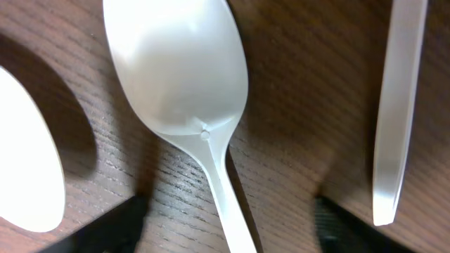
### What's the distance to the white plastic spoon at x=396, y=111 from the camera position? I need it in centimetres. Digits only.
8

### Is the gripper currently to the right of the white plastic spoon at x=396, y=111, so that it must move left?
No.

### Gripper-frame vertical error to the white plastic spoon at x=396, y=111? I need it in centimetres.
up: 4

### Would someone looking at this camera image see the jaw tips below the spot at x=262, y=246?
No.

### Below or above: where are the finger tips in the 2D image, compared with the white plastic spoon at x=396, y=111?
Below.

